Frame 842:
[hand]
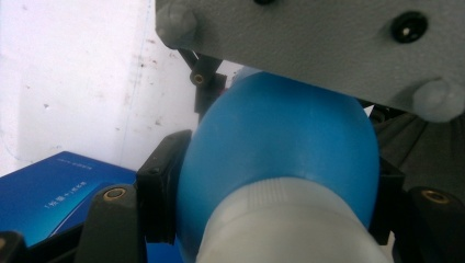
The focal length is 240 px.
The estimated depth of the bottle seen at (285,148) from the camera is 65 mm.
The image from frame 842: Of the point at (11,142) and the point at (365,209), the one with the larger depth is the point at (11,142).
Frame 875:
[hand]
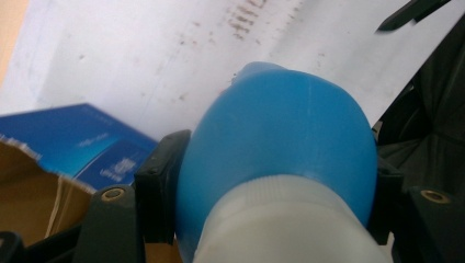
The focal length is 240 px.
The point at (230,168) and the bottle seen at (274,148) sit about 14 mm from each other.
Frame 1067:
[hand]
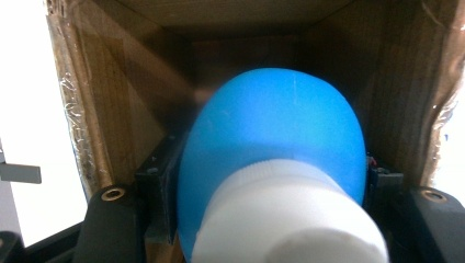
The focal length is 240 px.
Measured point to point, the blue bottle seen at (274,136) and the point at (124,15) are 68 mm apart.
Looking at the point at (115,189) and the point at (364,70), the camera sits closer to the point at (115,189).
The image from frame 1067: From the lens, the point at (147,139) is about 88 mm away.
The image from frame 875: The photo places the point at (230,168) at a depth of 69 mm.
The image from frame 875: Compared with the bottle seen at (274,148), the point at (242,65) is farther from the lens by 266 mm.
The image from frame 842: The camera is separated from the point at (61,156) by 323 mm.
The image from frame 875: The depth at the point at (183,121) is 358 mm.
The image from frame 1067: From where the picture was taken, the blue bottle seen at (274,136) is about 69 mm away.
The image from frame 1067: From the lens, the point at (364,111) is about 84 mm away.
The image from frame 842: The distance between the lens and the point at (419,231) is 58 mm.
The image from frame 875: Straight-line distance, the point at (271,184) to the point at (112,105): 360 mm.
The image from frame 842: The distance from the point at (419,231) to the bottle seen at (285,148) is 38 mm.
